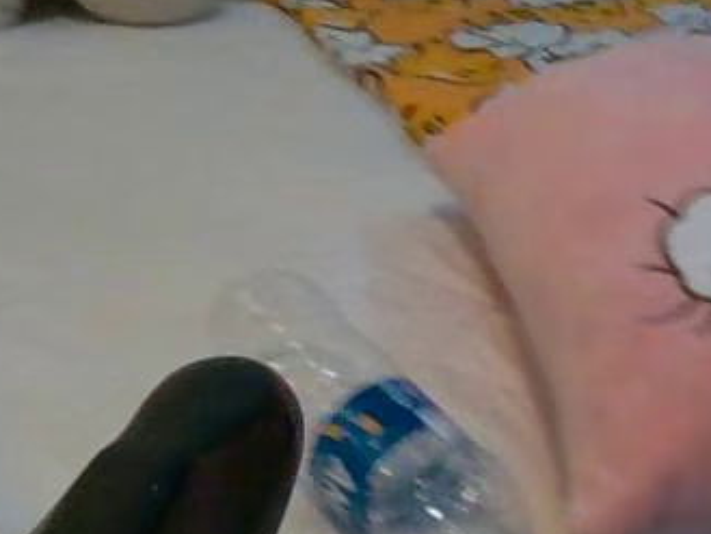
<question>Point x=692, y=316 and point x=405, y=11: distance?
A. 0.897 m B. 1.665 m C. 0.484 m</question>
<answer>A</answer>
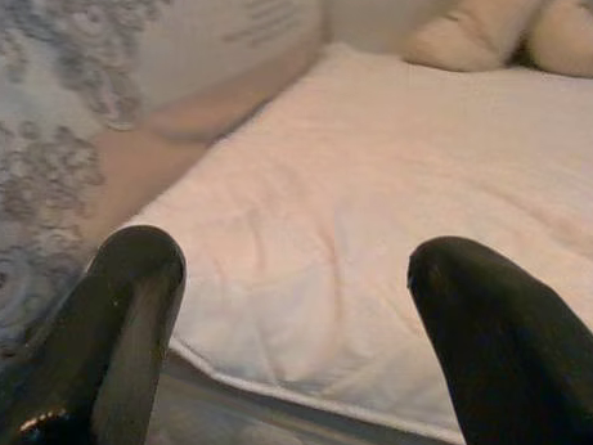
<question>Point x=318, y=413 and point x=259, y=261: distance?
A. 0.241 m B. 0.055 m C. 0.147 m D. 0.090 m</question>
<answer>C</answer>
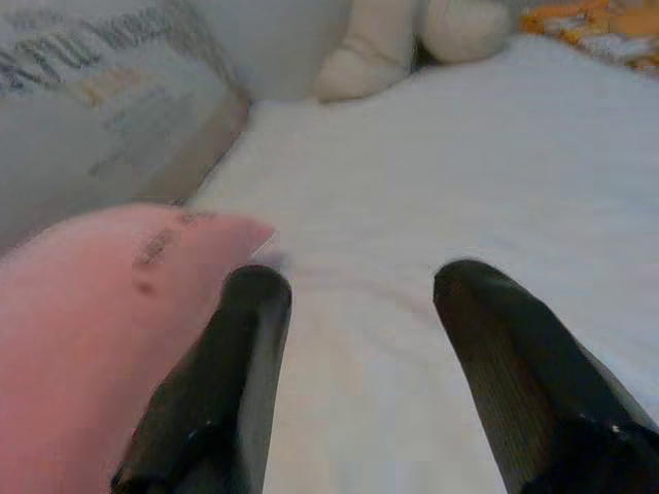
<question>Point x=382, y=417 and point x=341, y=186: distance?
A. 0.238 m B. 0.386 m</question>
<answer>B</answer>
